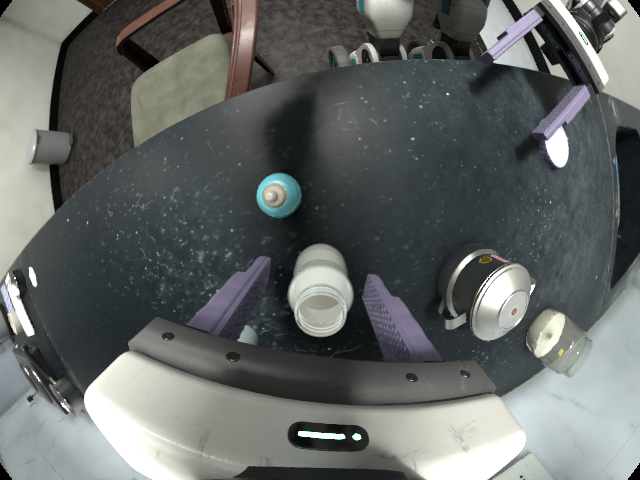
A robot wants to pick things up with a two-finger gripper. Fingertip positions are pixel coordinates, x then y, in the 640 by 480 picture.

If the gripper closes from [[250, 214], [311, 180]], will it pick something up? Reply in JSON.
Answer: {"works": true}

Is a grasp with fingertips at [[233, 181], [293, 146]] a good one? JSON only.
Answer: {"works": false, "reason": "misses"}

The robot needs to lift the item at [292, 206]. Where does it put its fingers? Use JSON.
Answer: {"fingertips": [[275, 165], [284, 225]]}

